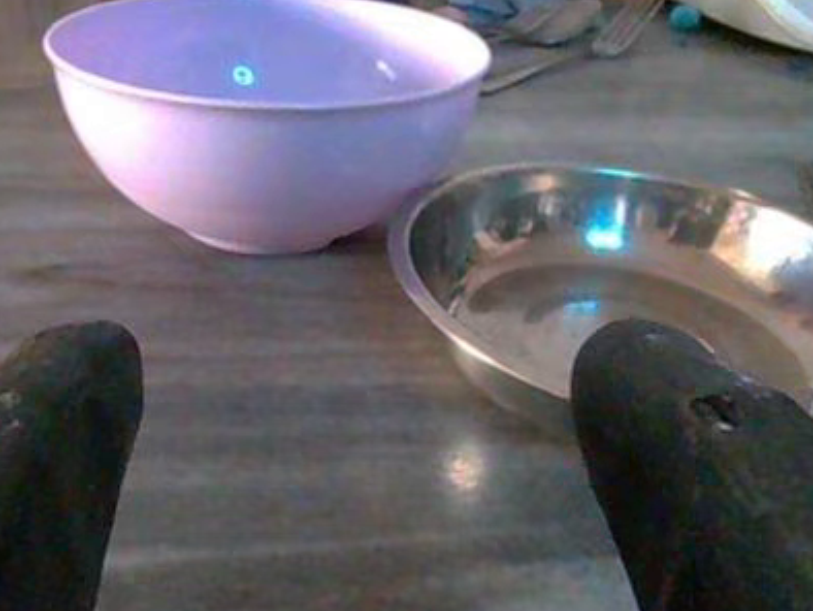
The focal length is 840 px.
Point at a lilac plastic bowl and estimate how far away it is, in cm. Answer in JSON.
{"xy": [269, 122], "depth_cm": 21.5}
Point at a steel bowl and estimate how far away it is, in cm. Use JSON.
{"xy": [521, 259], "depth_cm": 25.5}
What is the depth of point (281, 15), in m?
0.321
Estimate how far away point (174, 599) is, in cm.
16.0
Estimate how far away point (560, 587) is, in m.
0.164
